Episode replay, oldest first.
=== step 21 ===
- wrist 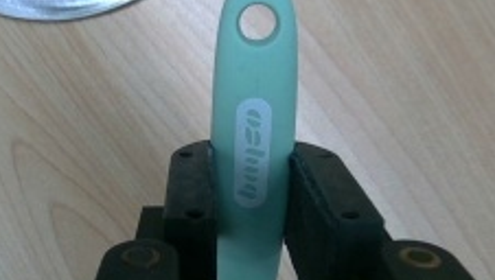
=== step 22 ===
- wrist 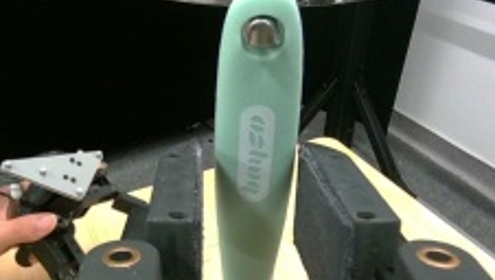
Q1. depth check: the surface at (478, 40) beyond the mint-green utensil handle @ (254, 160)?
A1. Yep.

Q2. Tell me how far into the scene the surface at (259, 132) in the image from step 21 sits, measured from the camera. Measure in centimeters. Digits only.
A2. 9.7

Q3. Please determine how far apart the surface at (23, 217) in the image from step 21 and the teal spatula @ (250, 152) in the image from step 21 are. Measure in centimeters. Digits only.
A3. 12.3

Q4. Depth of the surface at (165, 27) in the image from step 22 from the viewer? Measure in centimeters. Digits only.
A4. 154.5

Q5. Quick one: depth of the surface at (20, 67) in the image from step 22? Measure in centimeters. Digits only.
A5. 135.4

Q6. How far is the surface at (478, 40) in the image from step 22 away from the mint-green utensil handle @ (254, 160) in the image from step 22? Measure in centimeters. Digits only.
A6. 168.8

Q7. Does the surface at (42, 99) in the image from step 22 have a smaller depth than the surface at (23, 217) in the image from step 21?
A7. Nope.

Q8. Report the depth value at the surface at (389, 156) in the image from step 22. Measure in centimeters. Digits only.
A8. 157.4

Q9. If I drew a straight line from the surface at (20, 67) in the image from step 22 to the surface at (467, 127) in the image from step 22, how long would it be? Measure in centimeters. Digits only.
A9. 148.0

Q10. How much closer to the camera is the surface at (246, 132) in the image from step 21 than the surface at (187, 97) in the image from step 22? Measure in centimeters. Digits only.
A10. 162.1

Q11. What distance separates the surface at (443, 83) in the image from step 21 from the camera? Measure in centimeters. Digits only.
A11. 19.4

